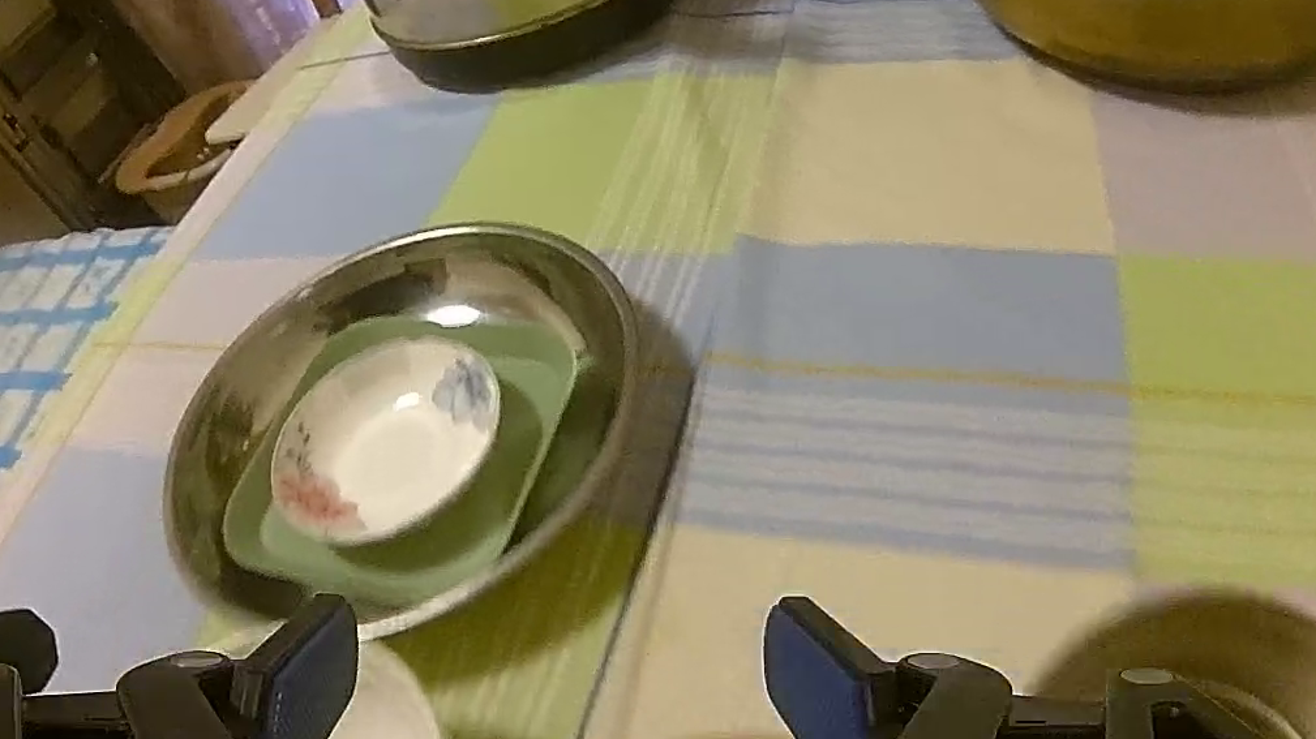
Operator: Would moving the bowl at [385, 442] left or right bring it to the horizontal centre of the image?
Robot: right
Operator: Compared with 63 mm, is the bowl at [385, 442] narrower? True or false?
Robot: false
